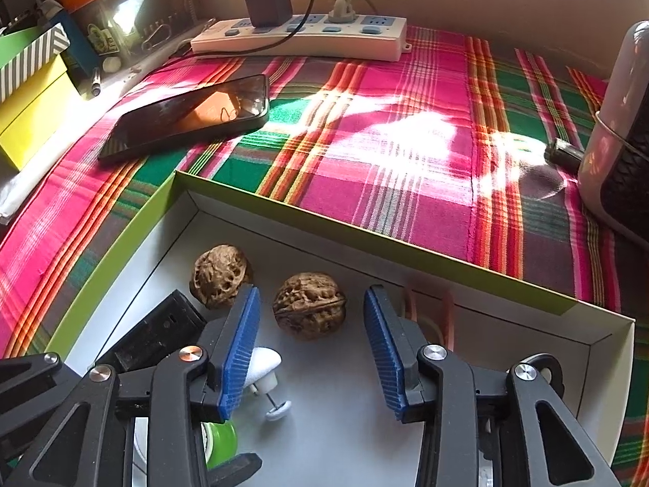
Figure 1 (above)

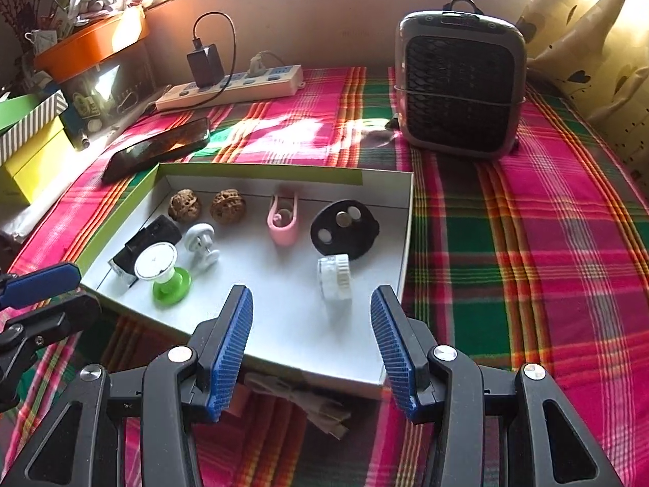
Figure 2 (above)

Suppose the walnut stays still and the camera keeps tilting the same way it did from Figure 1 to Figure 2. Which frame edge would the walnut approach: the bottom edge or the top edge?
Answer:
The top edge.
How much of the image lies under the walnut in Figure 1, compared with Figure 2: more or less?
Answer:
Less.
